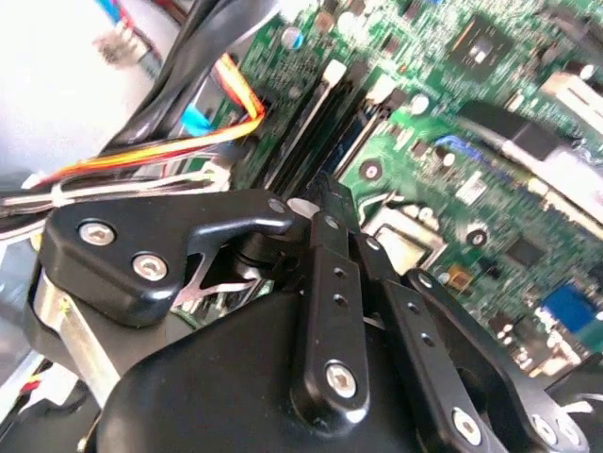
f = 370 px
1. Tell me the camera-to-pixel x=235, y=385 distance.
63 millimetres
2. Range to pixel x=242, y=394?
62 millimetres
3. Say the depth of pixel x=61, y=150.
203 millimetres
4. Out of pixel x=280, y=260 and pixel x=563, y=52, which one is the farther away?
pixel x=563, y=52
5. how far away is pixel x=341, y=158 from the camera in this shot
171 millimetres
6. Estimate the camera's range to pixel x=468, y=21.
160 millimetres
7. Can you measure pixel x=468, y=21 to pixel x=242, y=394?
173 millimetres
